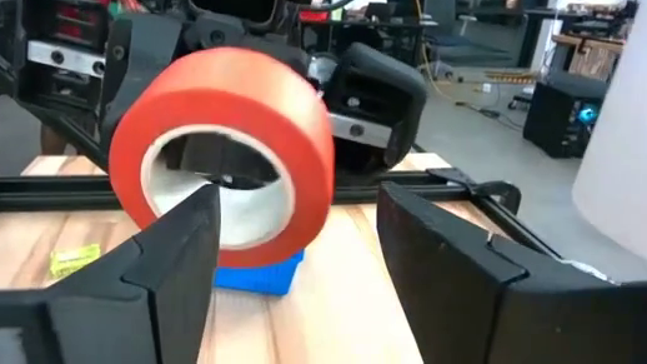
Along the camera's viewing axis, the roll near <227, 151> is 11.7 cm out.
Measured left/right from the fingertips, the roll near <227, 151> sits 2.2 cm to the left.
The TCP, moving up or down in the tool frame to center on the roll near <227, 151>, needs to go 1.1 cm up.
